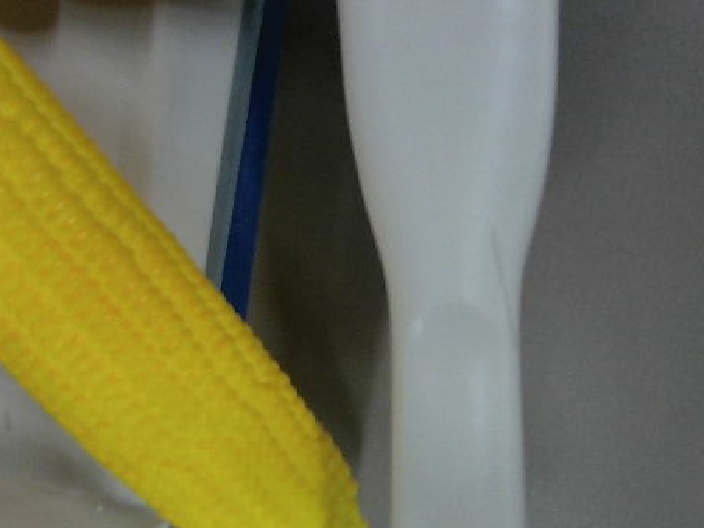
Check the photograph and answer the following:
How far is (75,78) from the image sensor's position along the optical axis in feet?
0.64

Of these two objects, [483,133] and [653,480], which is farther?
[653,480]

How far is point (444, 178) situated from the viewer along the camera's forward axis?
0.388ft

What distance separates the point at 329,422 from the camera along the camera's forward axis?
0.21 m

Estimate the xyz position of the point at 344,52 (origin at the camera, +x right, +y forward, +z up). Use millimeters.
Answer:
(-1, 126, 37)

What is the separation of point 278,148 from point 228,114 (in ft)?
0.05

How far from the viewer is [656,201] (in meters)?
0.19

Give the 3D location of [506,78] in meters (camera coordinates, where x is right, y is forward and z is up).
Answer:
(0.025, 0.118, 0.030)

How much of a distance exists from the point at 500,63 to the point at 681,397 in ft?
0.43

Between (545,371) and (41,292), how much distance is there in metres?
0.13

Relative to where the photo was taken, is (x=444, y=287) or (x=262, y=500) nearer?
(x=444, y=287)

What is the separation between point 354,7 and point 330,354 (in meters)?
0.11

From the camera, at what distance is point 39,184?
15.6 cm

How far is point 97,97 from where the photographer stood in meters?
0.20

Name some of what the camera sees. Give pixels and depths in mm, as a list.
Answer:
- corn cob (111, 329): 158 mm

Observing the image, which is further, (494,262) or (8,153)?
(8,153)

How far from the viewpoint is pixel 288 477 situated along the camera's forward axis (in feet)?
0.54

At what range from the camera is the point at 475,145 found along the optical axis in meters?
0.12
